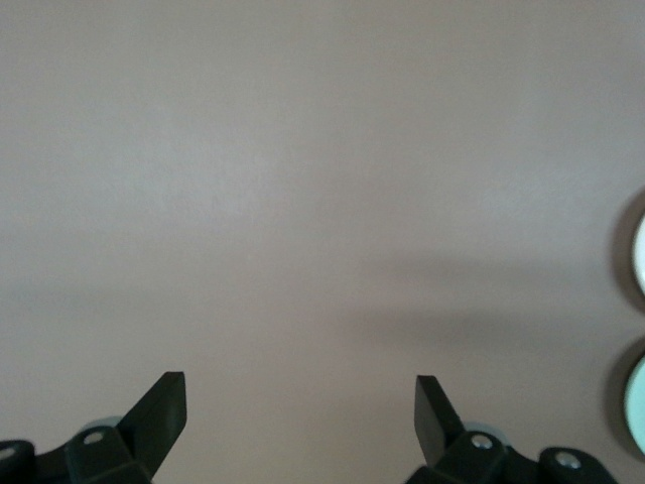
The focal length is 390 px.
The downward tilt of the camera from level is 86°.
